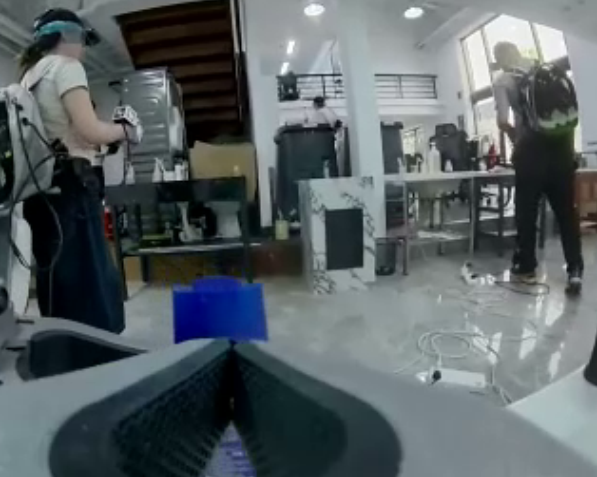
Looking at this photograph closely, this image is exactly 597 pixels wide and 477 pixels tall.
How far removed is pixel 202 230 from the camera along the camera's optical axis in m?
2.407

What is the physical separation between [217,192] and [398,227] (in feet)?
5.950

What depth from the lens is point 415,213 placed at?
2.762 meters

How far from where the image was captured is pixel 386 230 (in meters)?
2.693

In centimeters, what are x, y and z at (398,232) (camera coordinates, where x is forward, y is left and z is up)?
(263.2, -90.8, 4.1)

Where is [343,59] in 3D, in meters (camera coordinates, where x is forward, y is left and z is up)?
(2.295, -0.454, 1.565)

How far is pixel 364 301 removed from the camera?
1.935m

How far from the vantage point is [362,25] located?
2173 mm

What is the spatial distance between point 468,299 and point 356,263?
77.9 cm

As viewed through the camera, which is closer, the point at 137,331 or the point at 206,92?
the point at 137,331

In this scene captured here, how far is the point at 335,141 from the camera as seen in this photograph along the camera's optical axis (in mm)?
2748

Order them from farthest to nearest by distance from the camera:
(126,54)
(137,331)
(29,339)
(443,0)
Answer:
(126,54)
(443,0)
(137,331)
(29,339)

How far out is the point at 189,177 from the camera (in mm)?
2178

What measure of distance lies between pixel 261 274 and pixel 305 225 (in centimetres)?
62.8

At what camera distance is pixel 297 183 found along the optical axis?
2585mm

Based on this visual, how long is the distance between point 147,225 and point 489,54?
5.723 meters

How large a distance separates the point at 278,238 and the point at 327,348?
47.01 inches

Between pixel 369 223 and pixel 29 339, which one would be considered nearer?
pixel 29 339

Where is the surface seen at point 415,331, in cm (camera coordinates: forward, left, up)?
(152.8, -63.0, -49.9)

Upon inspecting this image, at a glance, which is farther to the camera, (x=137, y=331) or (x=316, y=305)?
(x=316, y=305)

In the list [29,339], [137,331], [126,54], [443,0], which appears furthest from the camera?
[126,54]

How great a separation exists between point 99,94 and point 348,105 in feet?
11.518

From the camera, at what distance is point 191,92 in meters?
3.263
